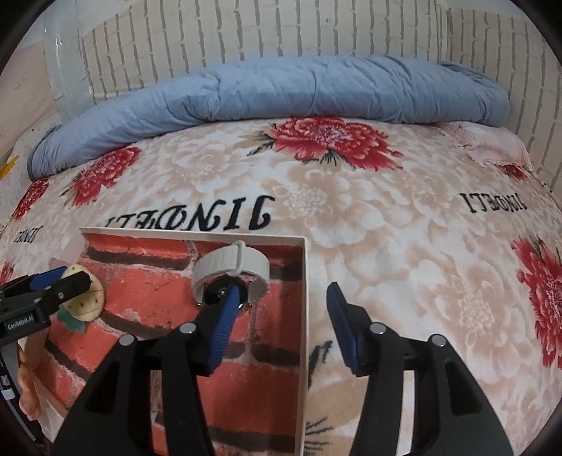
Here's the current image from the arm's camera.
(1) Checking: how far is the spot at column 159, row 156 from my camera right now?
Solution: Roughly 15.7 in.
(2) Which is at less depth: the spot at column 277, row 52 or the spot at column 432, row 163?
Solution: Closer: the spot at column 432, row 163
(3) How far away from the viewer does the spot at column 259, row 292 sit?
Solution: The camera is 6.7 in from the spot at column 259, row 292.
